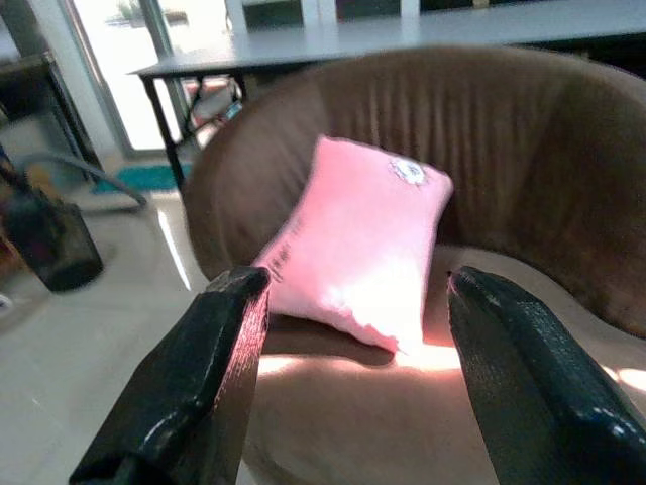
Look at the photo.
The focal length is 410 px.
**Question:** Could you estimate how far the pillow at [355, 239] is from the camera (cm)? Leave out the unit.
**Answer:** 61.8

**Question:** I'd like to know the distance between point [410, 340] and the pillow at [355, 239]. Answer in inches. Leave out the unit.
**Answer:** 6.4

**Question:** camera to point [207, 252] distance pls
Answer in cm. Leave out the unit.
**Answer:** 74.7

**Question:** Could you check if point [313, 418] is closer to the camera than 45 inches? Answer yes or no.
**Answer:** Yes.

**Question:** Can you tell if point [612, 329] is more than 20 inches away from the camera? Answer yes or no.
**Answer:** Yes.

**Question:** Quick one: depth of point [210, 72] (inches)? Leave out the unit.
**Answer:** 40.8

